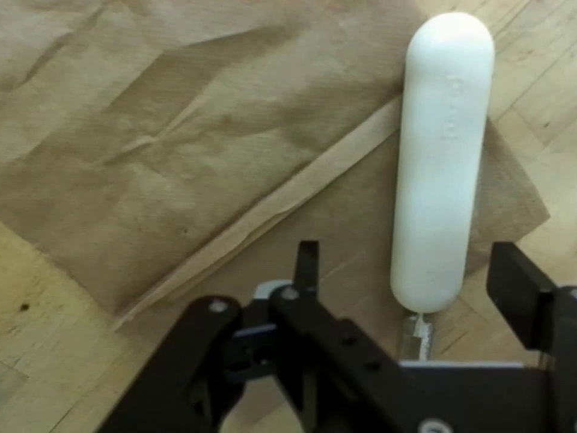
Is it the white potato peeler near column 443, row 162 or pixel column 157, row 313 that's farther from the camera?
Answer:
Pixel column 157, row 313
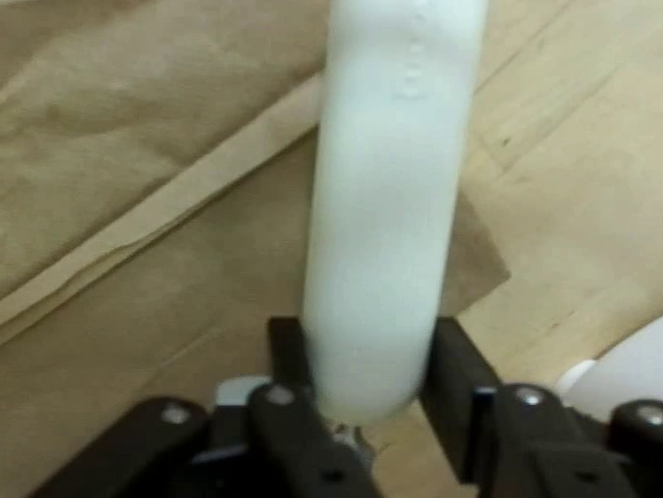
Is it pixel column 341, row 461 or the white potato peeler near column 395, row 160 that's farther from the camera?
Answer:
The white potato peeler near column 395, row 160
